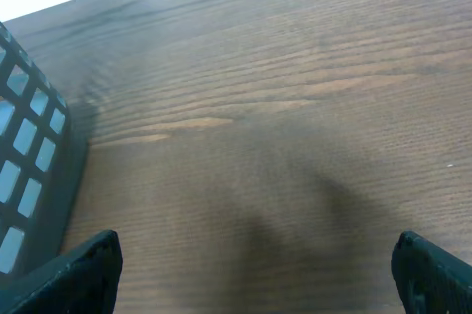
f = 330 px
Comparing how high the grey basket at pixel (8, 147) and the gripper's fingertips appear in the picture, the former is higher.
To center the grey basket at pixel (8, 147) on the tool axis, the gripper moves 15.7 centimeters left and 2.6 centimeters down.
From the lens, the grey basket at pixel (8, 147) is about 20.7 centimeters away.
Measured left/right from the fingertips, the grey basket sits 15.7 centimeters left.
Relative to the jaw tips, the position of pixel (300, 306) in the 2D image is lower.
